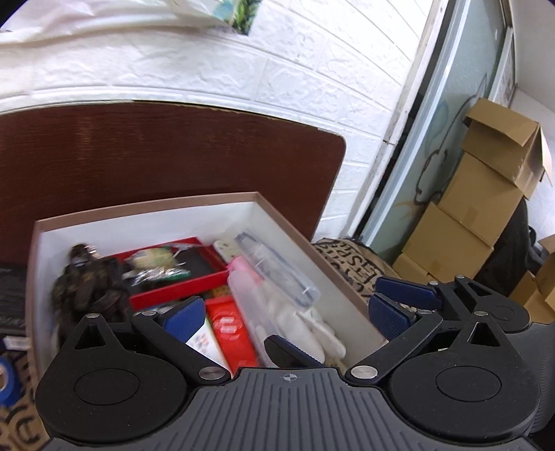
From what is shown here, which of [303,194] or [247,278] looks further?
[303,194]

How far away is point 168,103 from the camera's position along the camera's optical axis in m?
0.231

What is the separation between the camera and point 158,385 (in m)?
0.052

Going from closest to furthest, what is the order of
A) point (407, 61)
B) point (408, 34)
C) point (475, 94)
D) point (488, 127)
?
point (408, 34) < point (407, 61) < point (488, 127) < point (475, 94)

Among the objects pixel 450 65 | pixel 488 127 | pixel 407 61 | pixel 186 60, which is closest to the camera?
pixel 186 60

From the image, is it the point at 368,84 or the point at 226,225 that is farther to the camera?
the point at 368,84

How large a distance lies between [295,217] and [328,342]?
0.271 metres

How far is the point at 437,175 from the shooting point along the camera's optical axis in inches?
39.09

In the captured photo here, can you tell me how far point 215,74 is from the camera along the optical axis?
27.0cm

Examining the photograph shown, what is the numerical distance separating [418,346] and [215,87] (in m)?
0.335

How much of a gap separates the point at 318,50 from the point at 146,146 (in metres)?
0.295

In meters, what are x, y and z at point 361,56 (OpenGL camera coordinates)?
(0.139, 0.337, -0.389)

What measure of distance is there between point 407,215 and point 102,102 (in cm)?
105.7

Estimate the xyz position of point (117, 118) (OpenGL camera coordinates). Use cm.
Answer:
(-17.3, 11.9, -20.3)

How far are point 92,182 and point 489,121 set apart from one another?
116.4 cm

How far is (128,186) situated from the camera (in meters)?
0.253

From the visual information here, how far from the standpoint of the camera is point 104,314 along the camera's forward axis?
0.506 feet

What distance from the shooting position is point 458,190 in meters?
0.905

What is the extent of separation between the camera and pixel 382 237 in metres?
0.939

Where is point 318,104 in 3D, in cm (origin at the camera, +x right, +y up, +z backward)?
(5.5, 22.7, -40.5)

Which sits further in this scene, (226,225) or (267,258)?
(226,225)

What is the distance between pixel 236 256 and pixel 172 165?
13.3 centimetres

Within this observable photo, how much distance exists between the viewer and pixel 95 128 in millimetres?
191
